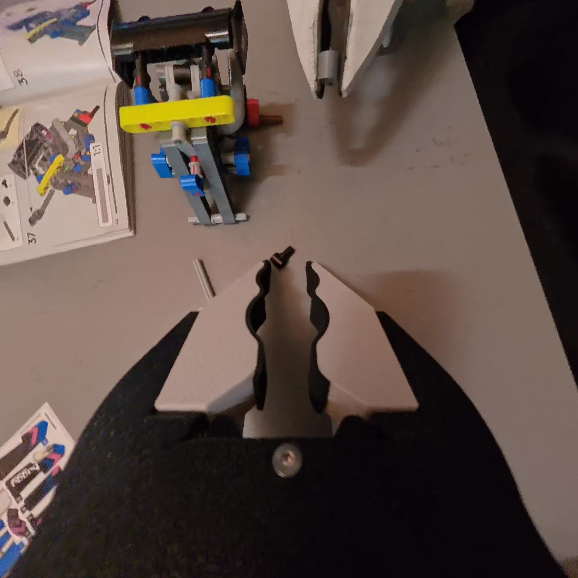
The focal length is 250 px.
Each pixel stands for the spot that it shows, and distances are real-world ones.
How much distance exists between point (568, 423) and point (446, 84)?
218 millimetres

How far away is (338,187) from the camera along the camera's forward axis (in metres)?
0.165

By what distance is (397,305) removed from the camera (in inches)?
5.71

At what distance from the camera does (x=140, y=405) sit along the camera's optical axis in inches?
2.50

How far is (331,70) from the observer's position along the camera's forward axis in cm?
9.7

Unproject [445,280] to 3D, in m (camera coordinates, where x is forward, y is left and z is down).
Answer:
(0.145, -0.092, -0.005)

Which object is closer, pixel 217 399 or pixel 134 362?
pixel 217 399

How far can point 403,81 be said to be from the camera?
0.579 feet

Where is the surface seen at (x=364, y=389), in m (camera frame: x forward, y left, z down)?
(0.068, -0.021, 0.028)

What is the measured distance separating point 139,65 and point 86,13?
18.0 cm

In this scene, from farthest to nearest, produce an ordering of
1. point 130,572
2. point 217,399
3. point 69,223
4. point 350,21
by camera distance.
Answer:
point 69,223 > point 350,21 > point 217,399 > point 130,572

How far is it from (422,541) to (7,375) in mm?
237

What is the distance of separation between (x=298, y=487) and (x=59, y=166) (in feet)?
0.811

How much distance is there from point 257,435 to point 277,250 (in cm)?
11.0

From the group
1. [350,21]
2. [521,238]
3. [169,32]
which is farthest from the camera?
[521,238]

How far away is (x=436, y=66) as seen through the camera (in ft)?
0.577

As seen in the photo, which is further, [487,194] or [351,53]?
[487,194]

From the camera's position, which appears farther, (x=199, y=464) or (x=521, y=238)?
(x=521, y=238)

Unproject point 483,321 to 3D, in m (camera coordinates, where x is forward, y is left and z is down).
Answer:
(0.138, -0.109, 0.018)

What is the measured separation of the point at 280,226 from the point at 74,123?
6.79 inches

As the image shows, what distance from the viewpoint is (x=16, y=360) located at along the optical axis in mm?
162

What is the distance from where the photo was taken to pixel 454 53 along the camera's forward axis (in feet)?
0.580

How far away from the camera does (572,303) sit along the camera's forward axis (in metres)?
0.141
